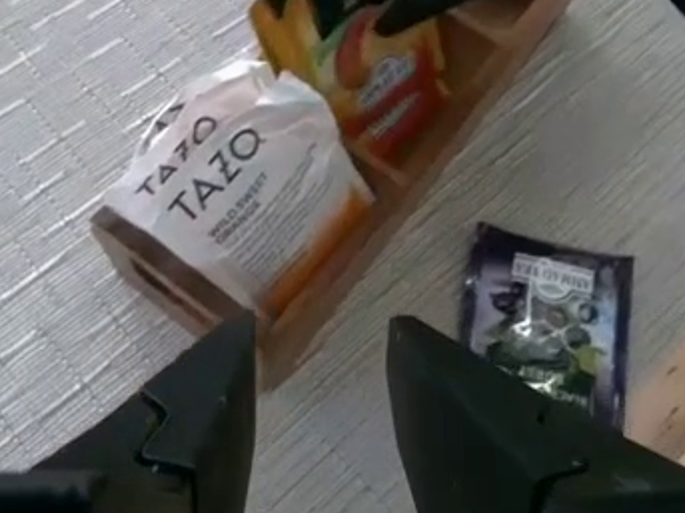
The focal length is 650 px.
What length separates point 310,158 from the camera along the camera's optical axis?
20.9cm

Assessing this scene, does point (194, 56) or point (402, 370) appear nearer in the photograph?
point (402, 370)

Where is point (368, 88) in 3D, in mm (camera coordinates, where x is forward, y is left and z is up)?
(246, -9, 64)

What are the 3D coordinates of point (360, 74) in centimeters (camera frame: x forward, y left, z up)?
(24.2, -0.6, 6.8)

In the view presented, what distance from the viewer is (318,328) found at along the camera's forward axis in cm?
24.8

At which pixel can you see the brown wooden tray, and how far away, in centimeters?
[322,298], 22.9 centimeters

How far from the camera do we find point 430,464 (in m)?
0.089

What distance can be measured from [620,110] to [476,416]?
0.274 meters

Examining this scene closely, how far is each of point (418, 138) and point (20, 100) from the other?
0.591ft

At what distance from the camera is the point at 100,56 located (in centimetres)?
29.3

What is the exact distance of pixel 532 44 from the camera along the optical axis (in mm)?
289

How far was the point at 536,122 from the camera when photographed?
0.303 meters

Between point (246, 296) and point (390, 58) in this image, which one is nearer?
point (246, 296)

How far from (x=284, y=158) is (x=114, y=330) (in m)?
0.103

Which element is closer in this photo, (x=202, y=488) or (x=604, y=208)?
(x=202, y=488)

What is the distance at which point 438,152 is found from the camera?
0.256 m

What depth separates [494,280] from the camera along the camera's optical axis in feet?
0.887

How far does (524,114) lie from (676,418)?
0.140m
